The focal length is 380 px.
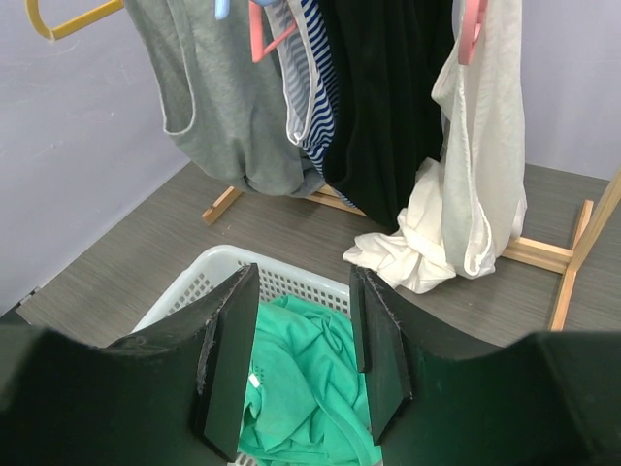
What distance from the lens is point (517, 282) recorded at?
1.758ft

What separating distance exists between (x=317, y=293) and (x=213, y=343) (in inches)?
15.73

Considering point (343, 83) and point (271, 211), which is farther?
point (271, 211)

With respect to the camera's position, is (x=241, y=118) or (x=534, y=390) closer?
(x=534, y=390)

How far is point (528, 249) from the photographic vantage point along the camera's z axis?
0.53m

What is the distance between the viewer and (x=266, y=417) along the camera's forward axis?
0.38 metres

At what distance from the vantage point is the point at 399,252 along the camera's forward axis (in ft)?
1.76

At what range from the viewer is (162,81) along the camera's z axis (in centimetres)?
41.0

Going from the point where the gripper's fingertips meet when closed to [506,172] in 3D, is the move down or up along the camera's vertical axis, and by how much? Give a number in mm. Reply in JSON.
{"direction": "up", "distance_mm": 73}

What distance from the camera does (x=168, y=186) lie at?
2.782 ft

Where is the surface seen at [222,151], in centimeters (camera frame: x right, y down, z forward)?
(-11.6, -10.4, 49.2)

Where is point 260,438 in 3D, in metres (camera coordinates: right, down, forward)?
(-0.055, 0.221, 0.406)

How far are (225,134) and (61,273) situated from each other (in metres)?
0.49

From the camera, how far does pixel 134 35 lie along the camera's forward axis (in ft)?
2.53

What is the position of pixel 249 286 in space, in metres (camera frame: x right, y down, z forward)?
(-0.021, 0.019, 0.131)

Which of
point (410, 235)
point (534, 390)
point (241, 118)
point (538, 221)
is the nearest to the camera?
point (534, 390)

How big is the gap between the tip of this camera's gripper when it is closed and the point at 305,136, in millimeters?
266

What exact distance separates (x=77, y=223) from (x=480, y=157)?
79.8cm

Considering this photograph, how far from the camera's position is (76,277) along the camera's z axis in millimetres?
709

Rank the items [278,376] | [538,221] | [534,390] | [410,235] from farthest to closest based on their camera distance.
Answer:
1. [538,221]
2. [410,235]
3. [278,376]
4. [534,390]

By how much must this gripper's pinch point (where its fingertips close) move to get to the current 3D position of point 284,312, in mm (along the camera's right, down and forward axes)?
(-29, 76, 301)

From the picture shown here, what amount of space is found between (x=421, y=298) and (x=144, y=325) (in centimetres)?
37.7

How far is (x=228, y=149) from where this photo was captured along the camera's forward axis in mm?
493

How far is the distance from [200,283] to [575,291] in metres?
0.52

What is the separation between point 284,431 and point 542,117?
2.011ft

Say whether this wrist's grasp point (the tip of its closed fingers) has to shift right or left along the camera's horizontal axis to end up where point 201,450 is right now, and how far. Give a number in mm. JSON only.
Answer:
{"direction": "left", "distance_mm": 21}
